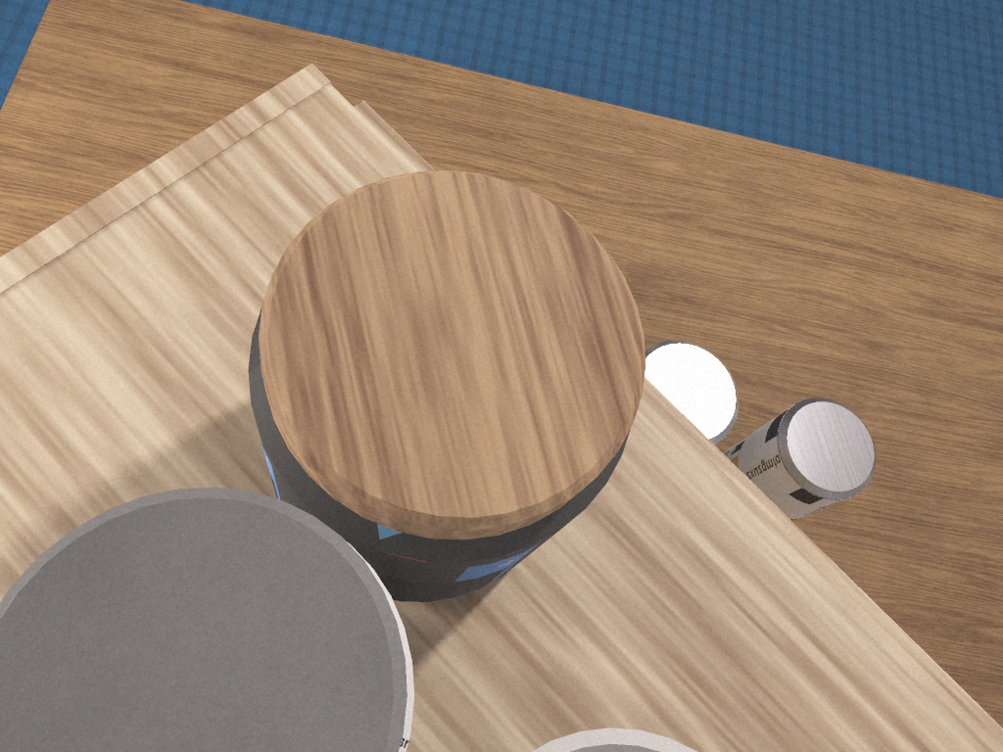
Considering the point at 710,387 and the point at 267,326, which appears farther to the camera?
the point at 710,387

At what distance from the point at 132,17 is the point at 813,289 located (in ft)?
1.968

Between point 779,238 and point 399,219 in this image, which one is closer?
point 399,219

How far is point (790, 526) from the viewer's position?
302 mm

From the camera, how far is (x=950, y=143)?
173.5cm

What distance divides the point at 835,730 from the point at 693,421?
291mm

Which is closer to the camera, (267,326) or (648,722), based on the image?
(267,326)

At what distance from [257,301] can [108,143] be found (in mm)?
465

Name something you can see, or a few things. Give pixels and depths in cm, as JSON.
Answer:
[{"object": "jar", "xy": [445, 375], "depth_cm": 18.0}]

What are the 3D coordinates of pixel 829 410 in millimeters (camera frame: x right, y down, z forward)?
(207, 22, 553)

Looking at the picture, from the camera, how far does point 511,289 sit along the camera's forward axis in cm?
18.9

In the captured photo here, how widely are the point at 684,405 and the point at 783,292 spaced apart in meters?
0.230

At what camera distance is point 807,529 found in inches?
25.76

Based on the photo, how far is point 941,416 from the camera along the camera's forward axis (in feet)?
2.329

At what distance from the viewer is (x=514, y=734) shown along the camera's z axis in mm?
251

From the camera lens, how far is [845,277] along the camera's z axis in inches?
29.21

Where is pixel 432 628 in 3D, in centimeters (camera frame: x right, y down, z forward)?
(-2.0, 7.4, 25.8)

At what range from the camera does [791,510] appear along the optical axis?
571 mm
